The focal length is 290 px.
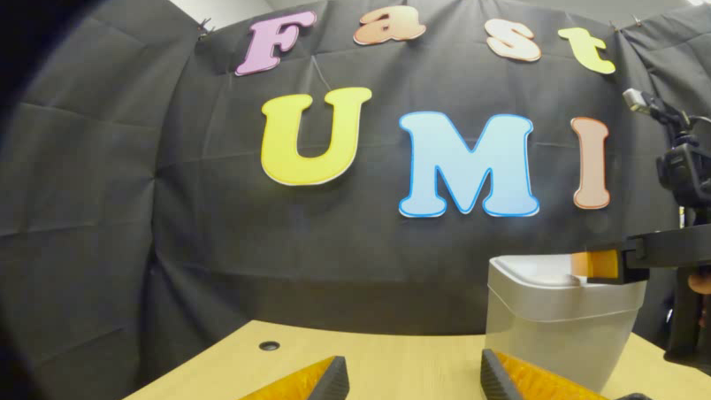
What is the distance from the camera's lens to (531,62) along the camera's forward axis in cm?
69.3

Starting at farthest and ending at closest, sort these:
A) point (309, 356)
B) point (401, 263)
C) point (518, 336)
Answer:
1. point (401, 263)
2. point (309, 356)
3. point (518, 336)

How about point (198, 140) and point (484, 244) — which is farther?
point (198, 140)

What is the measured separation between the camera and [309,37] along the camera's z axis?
0.85 meters

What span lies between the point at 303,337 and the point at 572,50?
142.7 cm

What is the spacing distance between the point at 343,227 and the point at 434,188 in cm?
27.4

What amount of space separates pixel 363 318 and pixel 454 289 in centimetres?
27.6

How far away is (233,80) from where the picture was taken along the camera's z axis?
2.898 feet

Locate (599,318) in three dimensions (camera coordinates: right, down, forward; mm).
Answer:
(307, 163, 230)

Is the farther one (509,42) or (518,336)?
(509,42)

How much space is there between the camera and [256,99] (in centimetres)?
85.4

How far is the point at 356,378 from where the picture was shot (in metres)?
0.50

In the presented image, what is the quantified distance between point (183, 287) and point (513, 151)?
47.20 inches

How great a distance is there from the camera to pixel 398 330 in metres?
0.73

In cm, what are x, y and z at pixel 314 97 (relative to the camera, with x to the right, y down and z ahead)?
(-13.6, -35.8, 82.0)

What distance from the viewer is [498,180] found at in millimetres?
693

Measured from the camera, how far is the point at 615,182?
618 millimetres

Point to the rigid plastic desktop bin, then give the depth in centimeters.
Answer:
(560,323), 24.6 centimeters
